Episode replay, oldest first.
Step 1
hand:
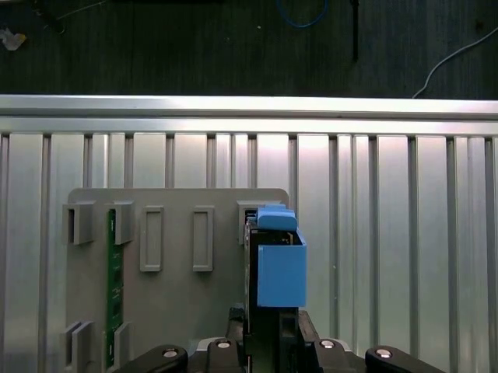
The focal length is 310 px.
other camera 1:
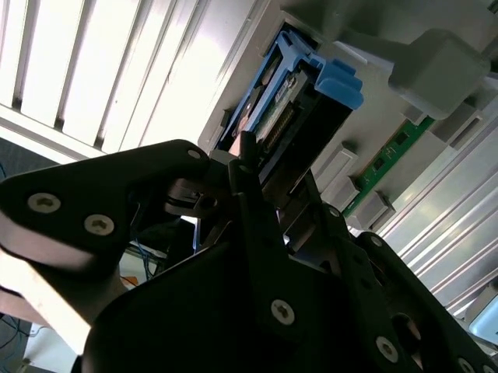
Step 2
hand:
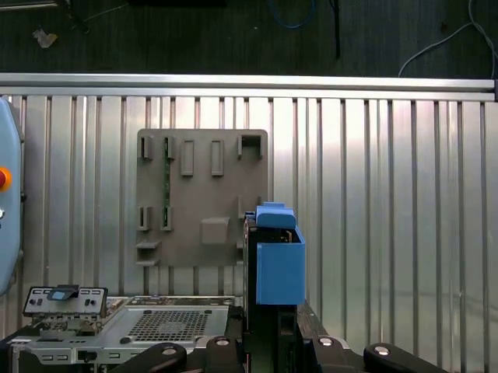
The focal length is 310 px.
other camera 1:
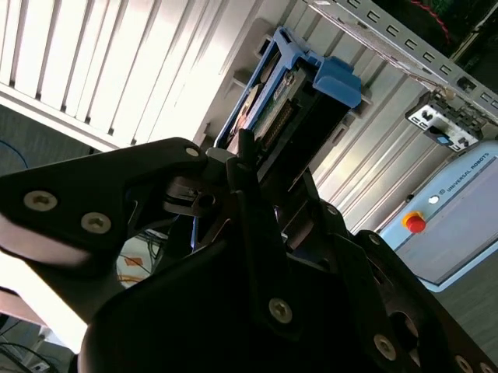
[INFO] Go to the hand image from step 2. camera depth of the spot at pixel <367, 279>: 50.0 cm
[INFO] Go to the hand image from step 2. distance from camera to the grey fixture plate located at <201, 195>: 48.4 cm
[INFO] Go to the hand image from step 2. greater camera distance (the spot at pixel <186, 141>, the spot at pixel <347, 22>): the spot at pixel <347, 22>
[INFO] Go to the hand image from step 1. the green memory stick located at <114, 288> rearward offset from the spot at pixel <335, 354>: 16.3 cm
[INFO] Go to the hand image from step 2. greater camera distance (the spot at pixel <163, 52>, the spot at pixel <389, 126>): the spot at pixel <163, 52>
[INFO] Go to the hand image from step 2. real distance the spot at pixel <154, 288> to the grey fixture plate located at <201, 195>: 16.7 cm
